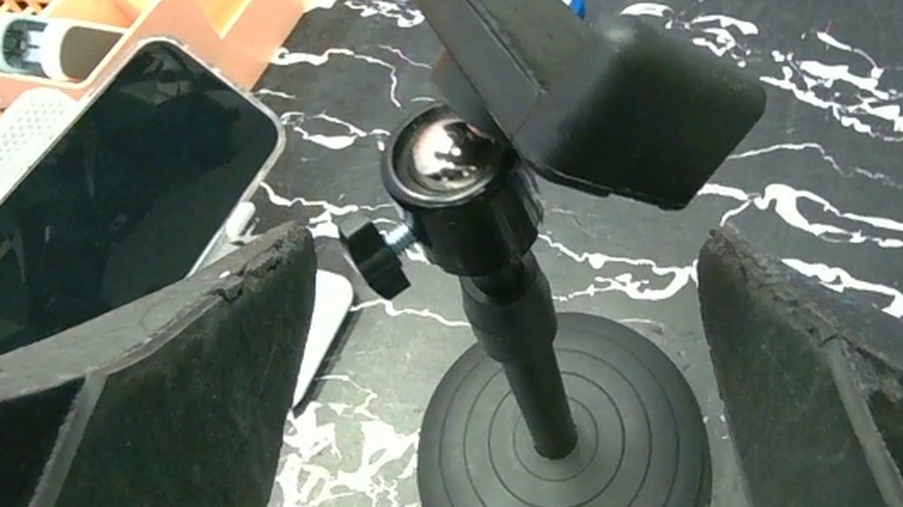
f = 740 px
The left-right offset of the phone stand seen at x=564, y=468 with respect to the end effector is 1.9 centimetres to the right.
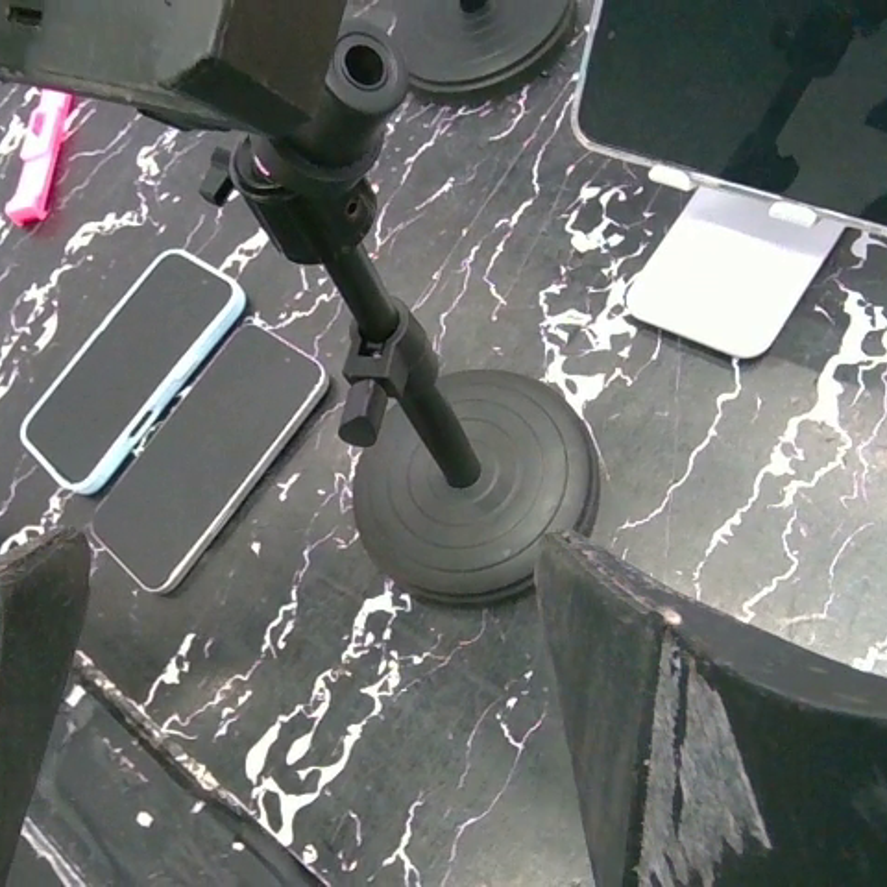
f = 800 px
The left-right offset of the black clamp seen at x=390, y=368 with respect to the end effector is 2.1 centimetres to the right.
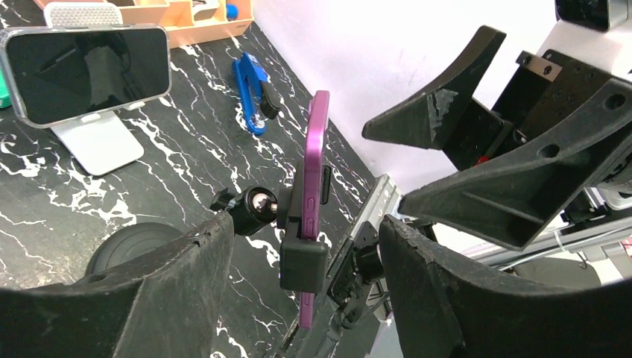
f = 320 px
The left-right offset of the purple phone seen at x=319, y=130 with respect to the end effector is 0.6 centimetres to the right.
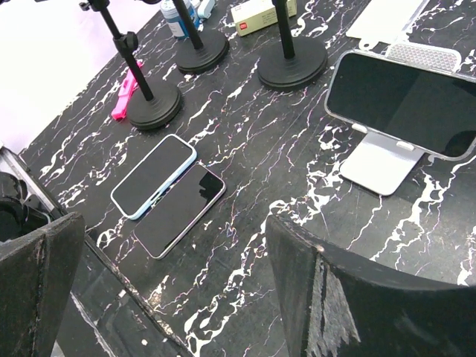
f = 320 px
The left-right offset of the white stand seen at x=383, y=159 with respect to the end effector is 24.4 centimetres to the right.
